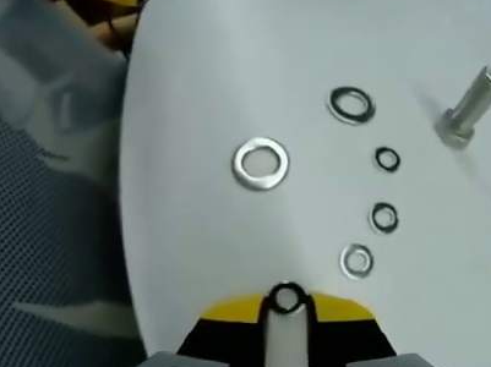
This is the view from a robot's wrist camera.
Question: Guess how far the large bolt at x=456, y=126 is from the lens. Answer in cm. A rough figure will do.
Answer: 16 centimeters

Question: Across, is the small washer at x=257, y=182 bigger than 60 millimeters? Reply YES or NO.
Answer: NO

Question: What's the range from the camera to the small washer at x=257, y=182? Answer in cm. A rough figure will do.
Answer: 16 centimeters

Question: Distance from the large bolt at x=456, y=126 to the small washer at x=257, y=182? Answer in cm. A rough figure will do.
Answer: 15 centimeters

